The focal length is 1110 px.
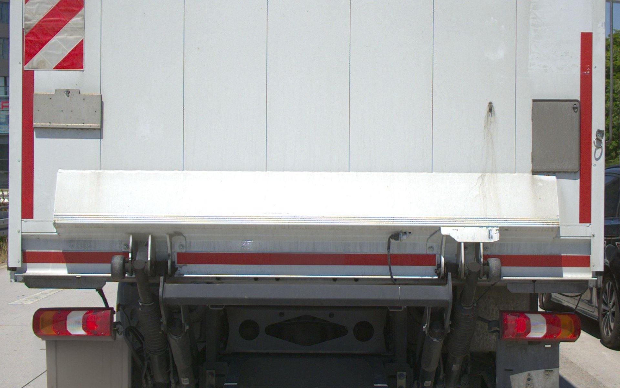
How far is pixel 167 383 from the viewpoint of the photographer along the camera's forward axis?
5015mm

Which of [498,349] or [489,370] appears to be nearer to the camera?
[489,370]

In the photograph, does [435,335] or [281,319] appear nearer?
[281,319]

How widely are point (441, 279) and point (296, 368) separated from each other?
36.7 inches

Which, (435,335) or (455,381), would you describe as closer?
(455,381)

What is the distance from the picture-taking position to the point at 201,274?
463 centimetres

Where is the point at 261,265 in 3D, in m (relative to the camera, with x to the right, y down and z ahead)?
(-0.20, 0.31, 4.62)

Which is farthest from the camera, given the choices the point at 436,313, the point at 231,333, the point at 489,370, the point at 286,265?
the point at 436,313

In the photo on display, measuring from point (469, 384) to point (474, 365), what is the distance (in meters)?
0.30

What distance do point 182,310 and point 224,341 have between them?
189 cm

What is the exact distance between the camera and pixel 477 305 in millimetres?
5812

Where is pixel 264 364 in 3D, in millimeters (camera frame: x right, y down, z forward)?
(-209, 838, 5343)

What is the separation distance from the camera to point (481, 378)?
16.2ft

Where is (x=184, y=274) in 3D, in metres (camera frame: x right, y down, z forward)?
(-0.51, 0.35, 4.63)

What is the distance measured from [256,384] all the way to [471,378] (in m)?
0.99

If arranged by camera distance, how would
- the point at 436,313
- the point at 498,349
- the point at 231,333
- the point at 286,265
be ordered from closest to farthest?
the point at 286,265, the point at 231,333, the point at 498,349, the point at 436,313

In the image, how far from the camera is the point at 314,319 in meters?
5.13

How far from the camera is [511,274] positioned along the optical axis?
15.1 ft

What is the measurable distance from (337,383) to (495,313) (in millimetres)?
1034

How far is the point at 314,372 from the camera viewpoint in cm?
522

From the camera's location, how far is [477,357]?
19.2 feet

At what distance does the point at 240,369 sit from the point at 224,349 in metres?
0.12

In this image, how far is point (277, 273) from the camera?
4.64 meters
